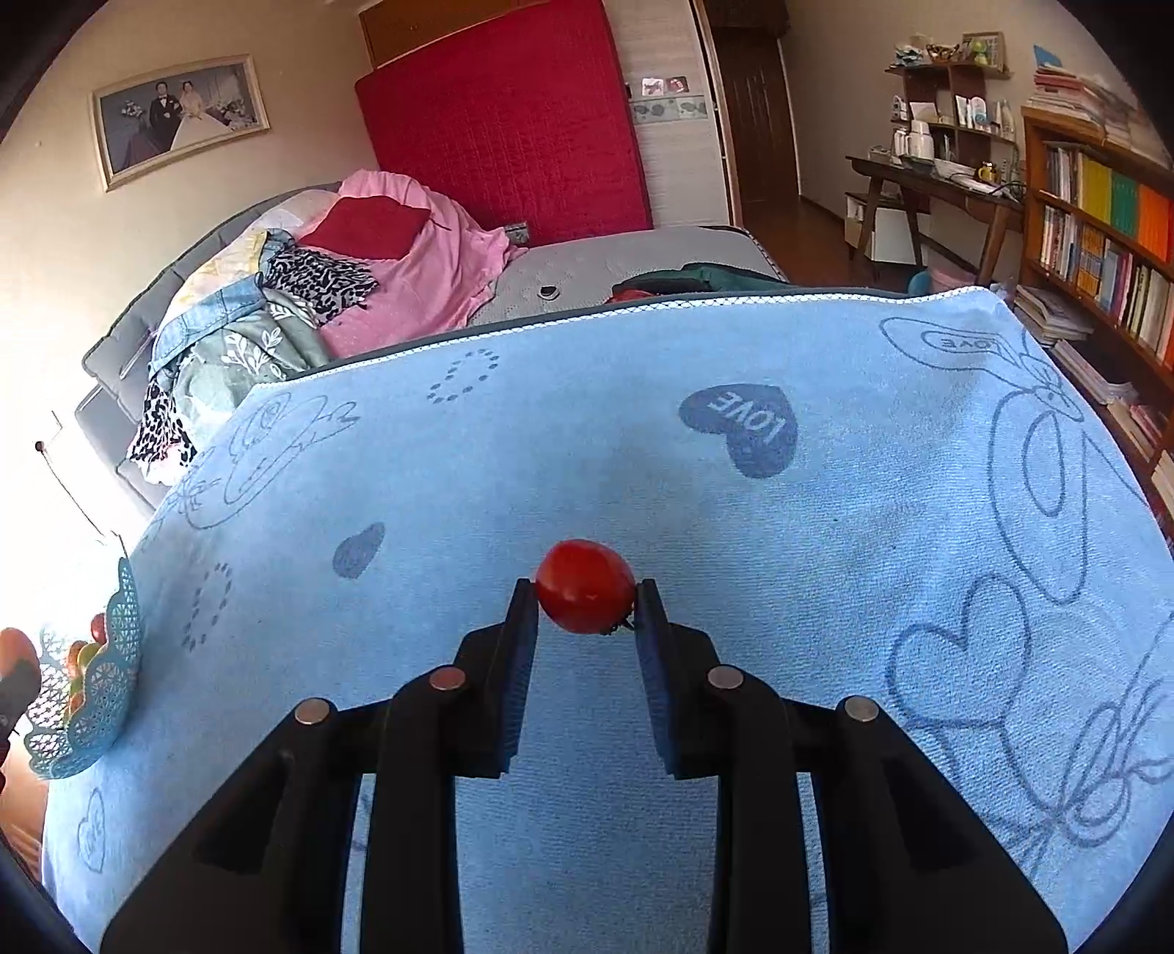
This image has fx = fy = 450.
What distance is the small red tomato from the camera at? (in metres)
I'd say 0.112m.
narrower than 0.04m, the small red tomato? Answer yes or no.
Yes.
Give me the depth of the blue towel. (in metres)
0.215m or so.
